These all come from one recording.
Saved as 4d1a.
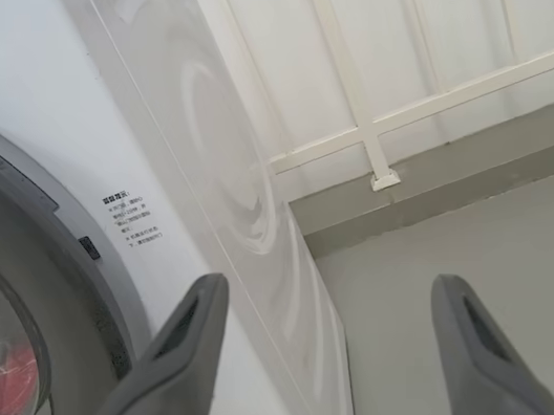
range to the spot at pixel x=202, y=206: 478 mm
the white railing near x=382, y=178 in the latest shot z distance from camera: 1387 mm
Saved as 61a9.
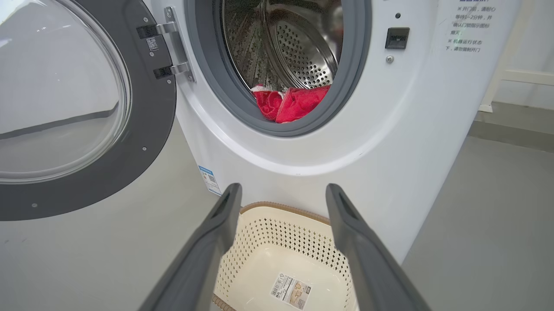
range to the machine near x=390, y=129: 281 mm
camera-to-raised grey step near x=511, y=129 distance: 799 mm
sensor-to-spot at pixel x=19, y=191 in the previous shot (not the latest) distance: 379 mm
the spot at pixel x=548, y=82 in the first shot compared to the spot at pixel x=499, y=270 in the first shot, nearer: the spot at pixel x=499, y=270 in the first shot
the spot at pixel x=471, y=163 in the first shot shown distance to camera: 1305 mm
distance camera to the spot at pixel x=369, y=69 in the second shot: 271 mm
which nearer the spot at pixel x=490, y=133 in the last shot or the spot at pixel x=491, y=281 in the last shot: the spot at pixel x=491, y=281 in the last shot
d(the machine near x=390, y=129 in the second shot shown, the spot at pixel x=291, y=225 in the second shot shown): 319 mm
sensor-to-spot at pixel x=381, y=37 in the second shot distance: 245 mm
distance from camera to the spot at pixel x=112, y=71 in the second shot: 364 mm
